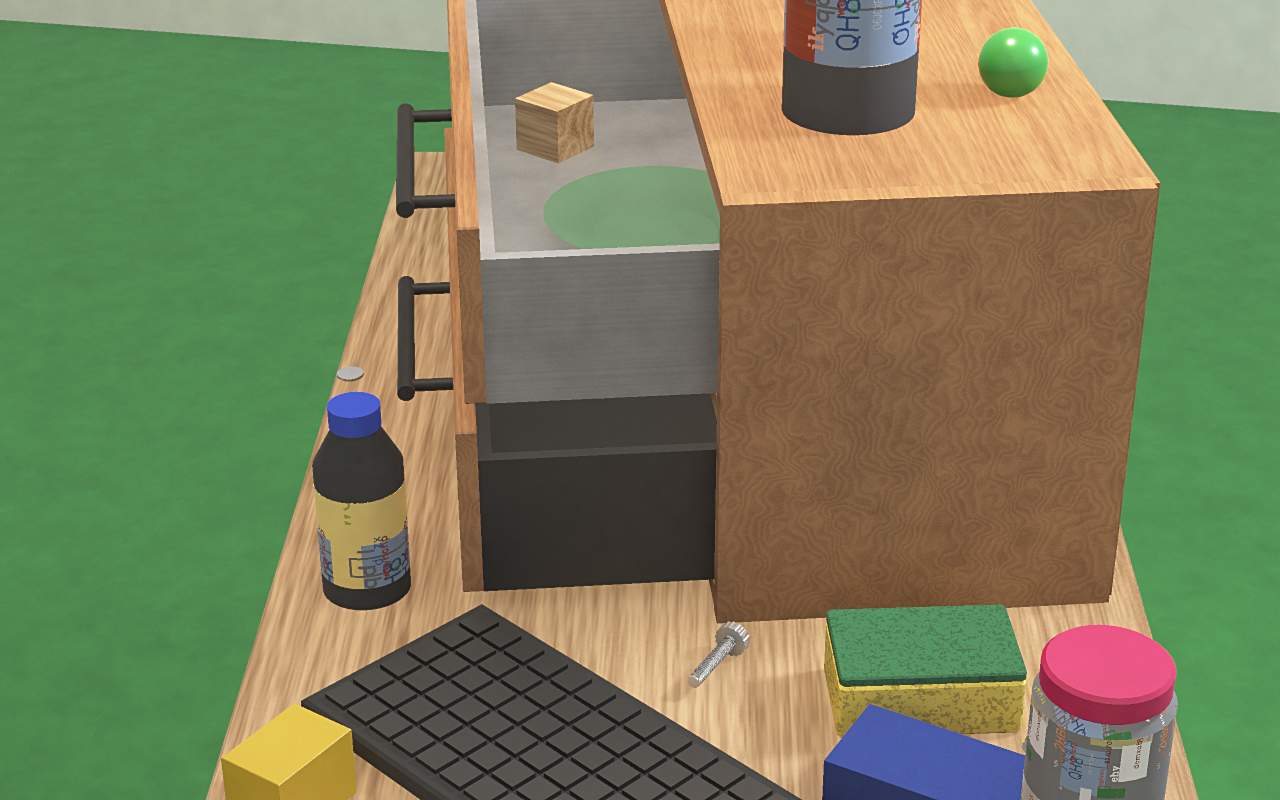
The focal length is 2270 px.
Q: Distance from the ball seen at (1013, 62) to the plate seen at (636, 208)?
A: 0.9 ft
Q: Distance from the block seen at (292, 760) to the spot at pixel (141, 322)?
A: 8.3 ft
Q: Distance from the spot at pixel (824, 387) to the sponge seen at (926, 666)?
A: 0.5 ft
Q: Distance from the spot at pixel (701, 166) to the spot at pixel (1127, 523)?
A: 5.5 ft
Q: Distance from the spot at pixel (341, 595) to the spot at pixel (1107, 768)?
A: 1.6 ft
